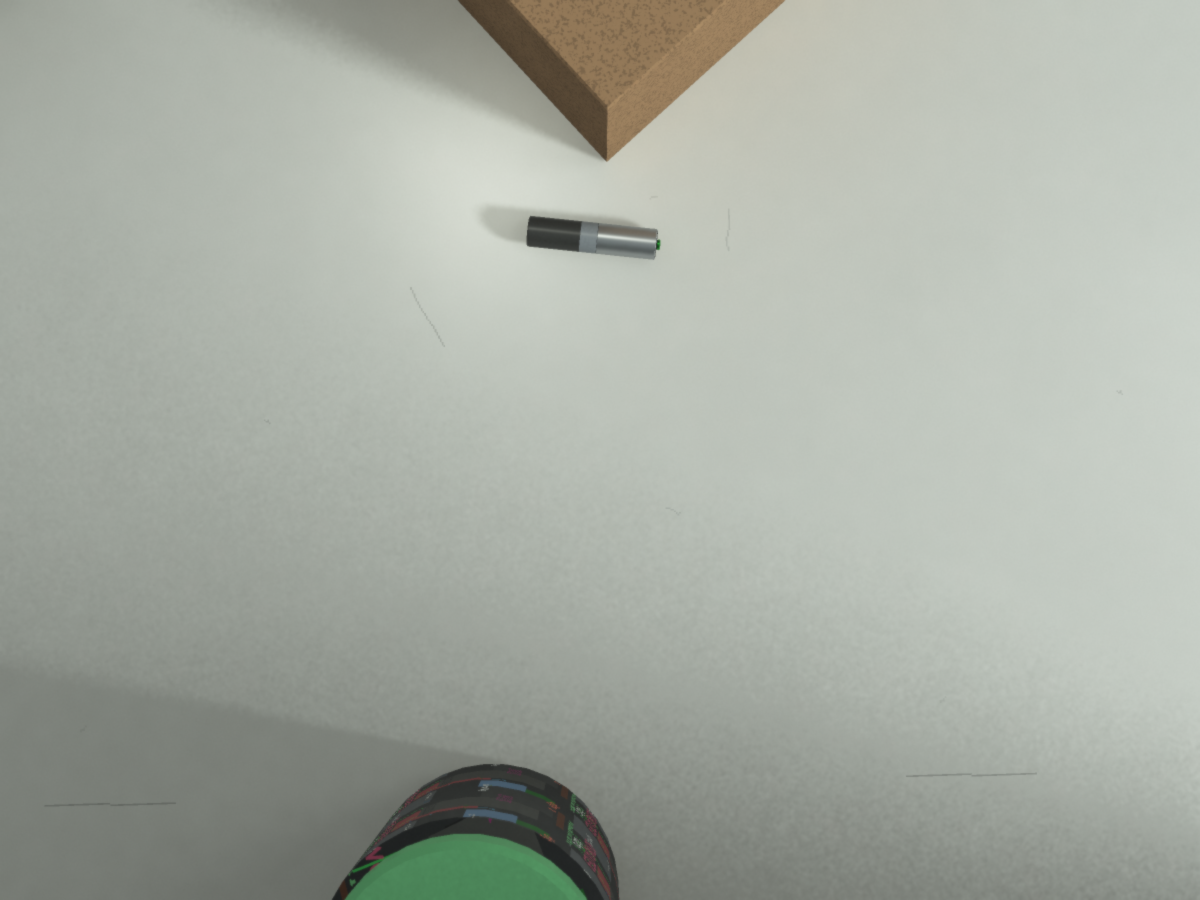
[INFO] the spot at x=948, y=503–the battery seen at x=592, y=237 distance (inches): 6.0
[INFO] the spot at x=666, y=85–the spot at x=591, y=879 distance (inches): 10.1
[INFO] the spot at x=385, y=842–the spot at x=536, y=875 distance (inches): 1.8
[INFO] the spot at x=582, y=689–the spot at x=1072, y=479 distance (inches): 7.2
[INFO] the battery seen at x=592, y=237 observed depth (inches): 24.3
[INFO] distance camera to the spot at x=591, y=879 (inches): 19.5
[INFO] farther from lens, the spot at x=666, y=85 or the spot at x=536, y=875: spot at x=666, y=85
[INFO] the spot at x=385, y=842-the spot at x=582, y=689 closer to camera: spot at x=385, y=842
